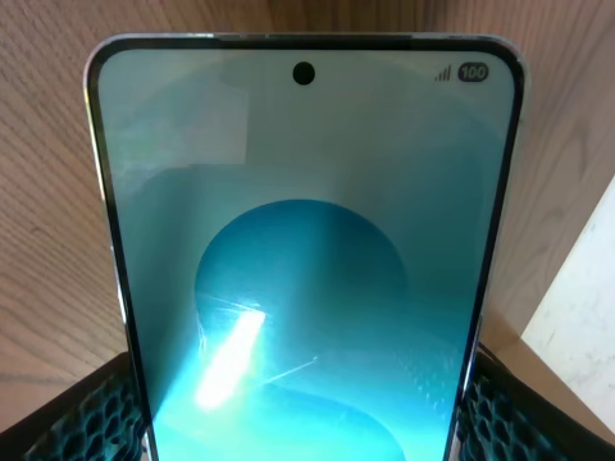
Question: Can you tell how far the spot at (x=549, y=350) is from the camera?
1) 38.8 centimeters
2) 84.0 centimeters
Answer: 2

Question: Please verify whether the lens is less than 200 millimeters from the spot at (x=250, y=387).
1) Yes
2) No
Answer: 1

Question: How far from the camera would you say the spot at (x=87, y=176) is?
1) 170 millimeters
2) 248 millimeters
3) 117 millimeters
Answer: 1

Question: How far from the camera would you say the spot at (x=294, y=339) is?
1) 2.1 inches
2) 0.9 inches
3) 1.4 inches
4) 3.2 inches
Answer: 4

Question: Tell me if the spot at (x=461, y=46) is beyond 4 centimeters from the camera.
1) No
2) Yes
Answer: 2

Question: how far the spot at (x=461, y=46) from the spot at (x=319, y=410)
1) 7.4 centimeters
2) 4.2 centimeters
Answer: 1

